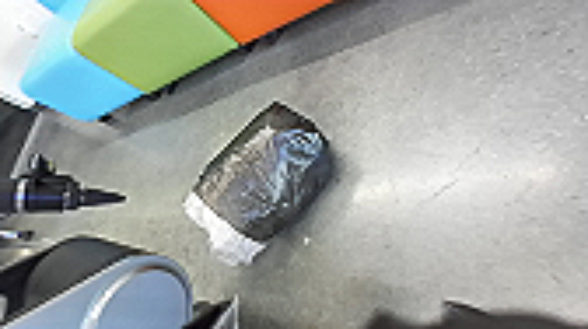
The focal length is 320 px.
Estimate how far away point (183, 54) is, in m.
1.241
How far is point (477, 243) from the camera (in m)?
0.628
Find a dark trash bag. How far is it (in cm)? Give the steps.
Position in the image: (267, 176)
Opposite edges: (227, 218), (316, 129)
Size in pixels = √((316 − 227)² + (218 − 129)²) = 126 px
Real size ≈ 29.3 cm
Depth = focal length × real size ÷ size in pixels = 320 × 29.3 ÷ 126 = 74.4 cm
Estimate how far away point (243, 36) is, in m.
1.155
